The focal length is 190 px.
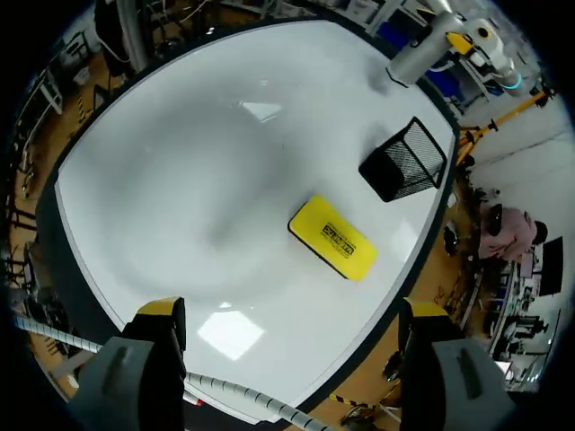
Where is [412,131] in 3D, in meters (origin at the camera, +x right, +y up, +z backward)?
(0.161, 0.118, -0.196)

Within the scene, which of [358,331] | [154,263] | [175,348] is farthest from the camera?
[358,331]

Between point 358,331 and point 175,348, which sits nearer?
point 175,348

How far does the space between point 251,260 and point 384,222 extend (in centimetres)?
19.3

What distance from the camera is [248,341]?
7.36 inches

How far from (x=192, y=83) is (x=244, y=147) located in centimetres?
16.8

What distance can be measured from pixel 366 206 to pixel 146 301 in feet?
1.04

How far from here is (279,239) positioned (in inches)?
8.54

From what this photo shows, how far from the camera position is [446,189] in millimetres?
323

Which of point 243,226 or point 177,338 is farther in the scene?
point 243,226

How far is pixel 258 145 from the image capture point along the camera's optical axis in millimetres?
229

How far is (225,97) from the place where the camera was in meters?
0.23

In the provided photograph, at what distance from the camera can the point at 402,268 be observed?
0.25 m

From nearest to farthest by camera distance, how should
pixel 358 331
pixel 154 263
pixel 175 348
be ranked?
pixel 175 348 → pixel 154 263 → pixel 358 331

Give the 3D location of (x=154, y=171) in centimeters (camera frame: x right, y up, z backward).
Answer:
(-17.6, 6.2, -19.1)

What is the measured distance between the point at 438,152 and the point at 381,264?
0.595ft

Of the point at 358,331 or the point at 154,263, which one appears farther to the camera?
the point at 358,331

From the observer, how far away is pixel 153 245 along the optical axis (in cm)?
17.9

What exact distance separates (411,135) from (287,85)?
8.28 inches

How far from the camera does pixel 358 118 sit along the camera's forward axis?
0.28 metres

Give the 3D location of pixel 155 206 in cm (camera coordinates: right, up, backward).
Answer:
(-16.5, 1.7, -18.6)

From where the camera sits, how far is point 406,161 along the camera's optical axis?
0.18 metres

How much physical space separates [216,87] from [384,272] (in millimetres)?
384
